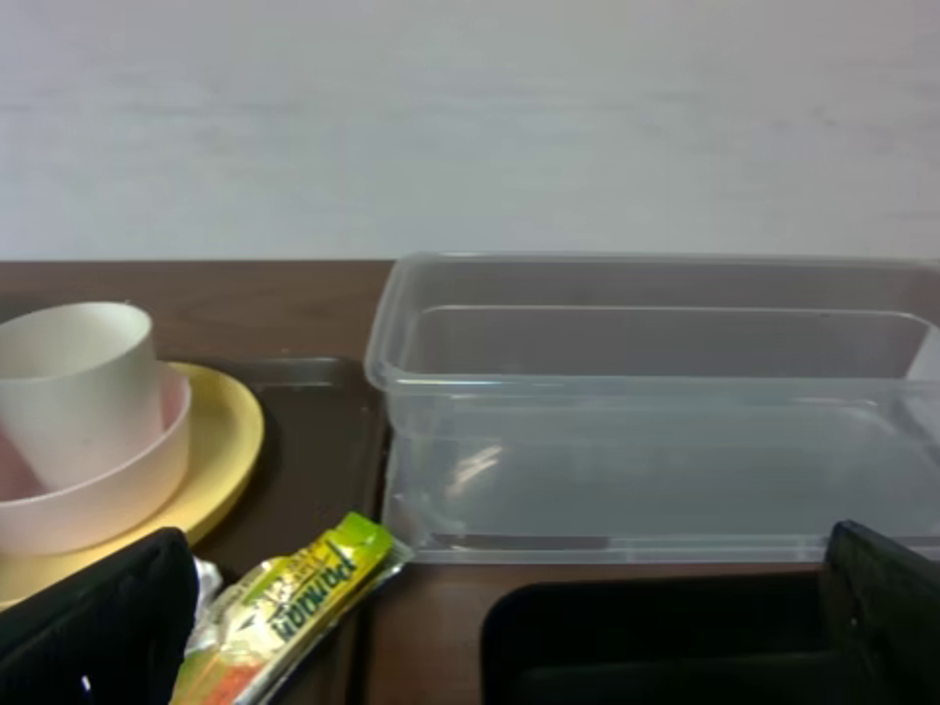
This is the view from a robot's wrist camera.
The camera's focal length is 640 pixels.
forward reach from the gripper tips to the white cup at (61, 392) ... 166 millimeters.
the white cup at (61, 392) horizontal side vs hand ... Left.
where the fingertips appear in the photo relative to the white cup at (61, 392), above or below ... Below.
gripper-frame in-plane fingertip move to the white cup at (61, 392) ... Left by 188 millimeters, then down by 59 millimeters.
